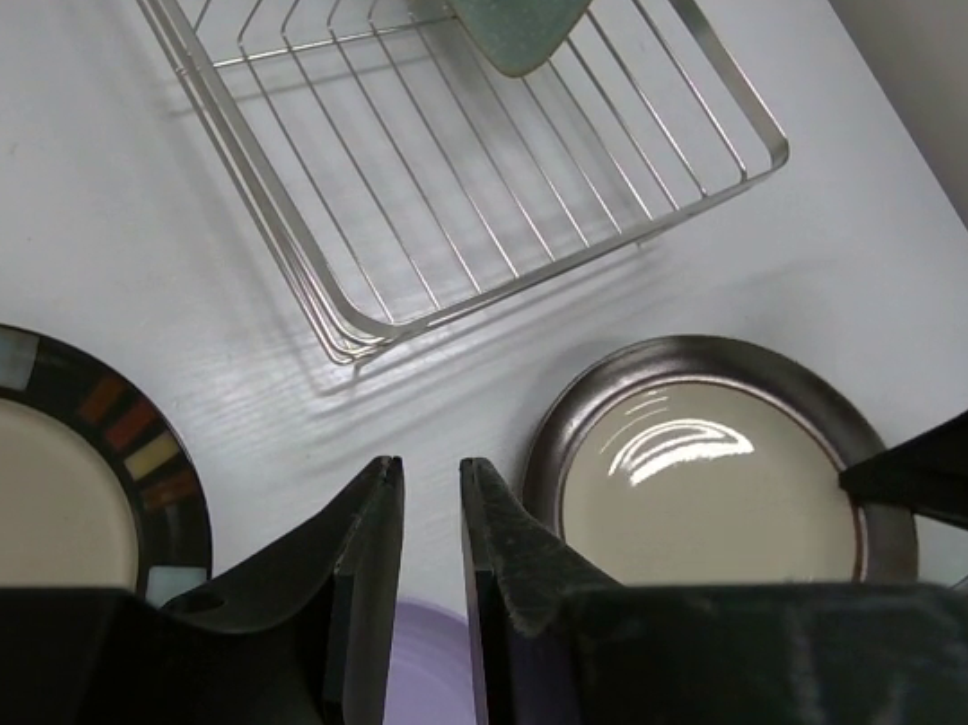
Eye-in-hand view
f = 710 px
how far left or right do the fingers have to go to be in line with the dark metallic-rimmed plate at x=728, y=363
[meters]
Answer: right 0.176
How far does the TCP still need to travel forward to reach the level of the dark metallic-rimmed plate at x=728, y=363, in meters? Digits only.
Answer: 0.206
